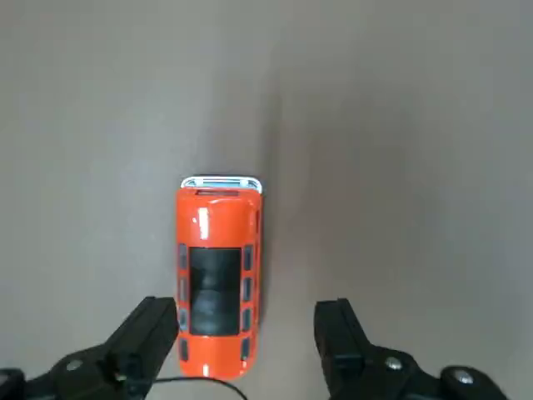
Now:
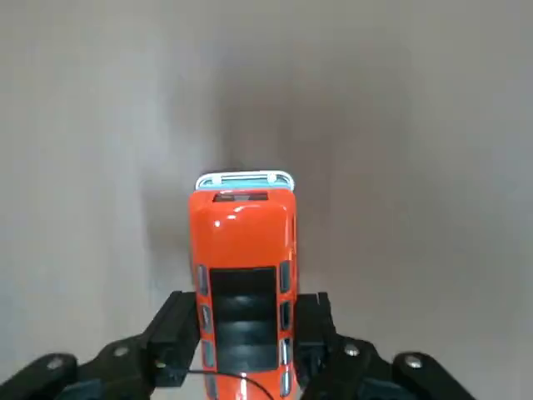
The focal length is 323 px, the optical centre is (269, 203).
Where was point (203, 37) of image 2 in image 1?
[172, 228]
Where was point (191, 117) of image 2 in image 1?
[157, 282]
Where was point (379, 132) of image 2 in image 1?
[302, 303]
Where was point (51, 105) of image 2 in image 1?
[54, 266]
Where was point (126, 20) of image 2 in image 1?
[117, 213]
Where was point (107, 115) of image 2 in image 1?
[95, 276]
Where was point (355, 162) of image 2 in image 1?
[282, 323]
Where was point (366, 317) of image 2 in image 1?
out of view
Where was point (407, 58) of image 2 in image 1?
[327, 252]
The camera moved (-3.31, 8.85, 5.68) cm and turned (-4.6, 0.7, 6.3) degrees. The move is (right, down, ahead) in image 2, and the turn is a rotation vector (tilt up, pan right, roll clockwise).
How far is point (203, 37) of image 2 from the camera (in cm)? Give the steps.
Match in image 1: (172, 228)
Lens distortion: small
Without the rotation = (172, 228) rotated by (4.6, -0.7, -6.3) degrees = (170, 213)
Parallax in y = 213 - 37 = 176 px
Pixels from centre = 213 - 203 = 10 px
Depth = (focal length * move down - pixels from centre * move ahead) / parallax = (323 * 8.85 - 10 * 5.68) / 176 = (2858.55 - 56.8) / 176 = 2801.75 / 176 = 15.9 cm
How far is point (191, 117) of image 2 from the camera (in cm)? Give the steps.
Match in image 1: (157, 282)
Lens distortion: small
Without the rotation = (157, 282) rotated by (4.6, -0.7, -6.3) degrees = (162, 267)
Parallax in y = 267 - 117 = 150 px
Pixels from centre = 267 - 203 = 64 px
Depth = (focal length * move down - pixels from centre * move ahead) / parallax = (323 * 8.85 - 64 * 5.68) / 150 = (2858.55 - 363.52) / 150 = 2495.03 / 150 = 16.6 cm
